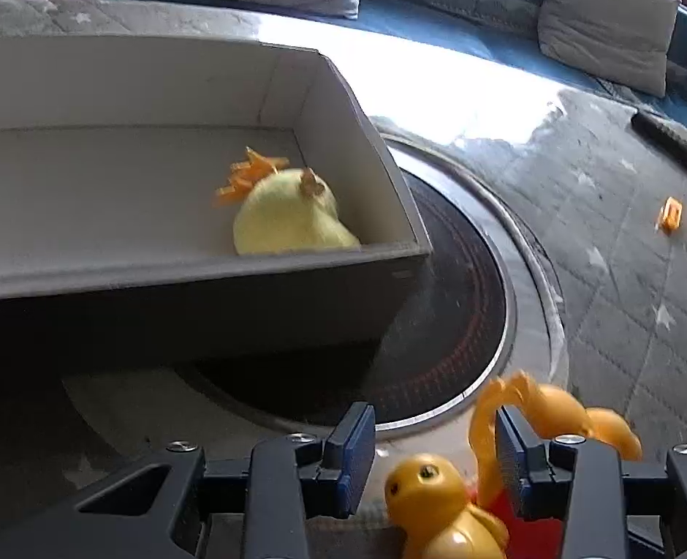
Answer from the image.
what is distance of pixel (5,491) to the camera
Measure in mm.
178
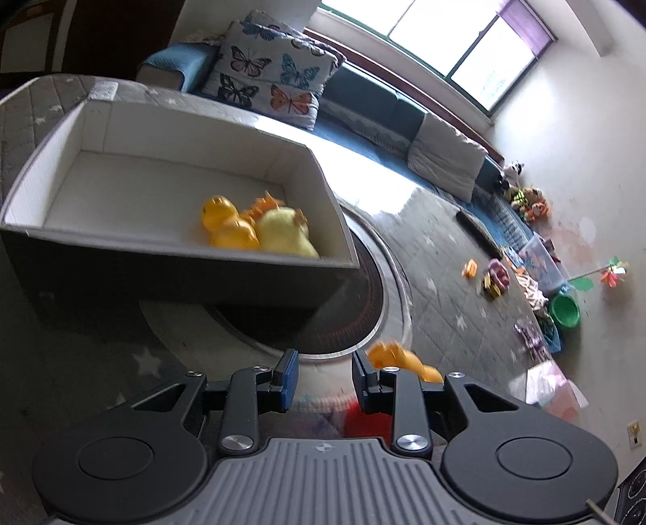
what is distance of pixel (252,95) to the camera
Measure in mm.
1210
